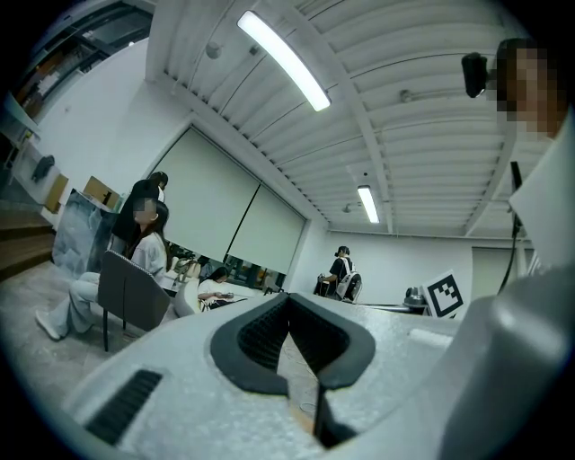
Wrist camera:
Question: Along the viewing direction, how far away is the spot at pixel (236, 152)? Answer in a sentence.
Answer: The spot at pixel (236, 152) lies at roughly 2.19 metres from the camera.

Question: Say the depth of the spot at pixel (225, 192). Answer in a sentence.
Answer: Seen from the camera, the spot at pixel (225, 192) lies at a depth of 2.31 metres.

Question: Camera distance of the spot at pixel (344, 165)? Answer in a sentence.
Answer: The z-distance from the camera to the spot at pixel (344, 165) is 2.08 metres.

Question: How far back from the lens is the spot at pixel (289, 277)? Answer in a sentence.
Answer: The camera depth at the spot at pixel (289, 277) is 3.36 metres.

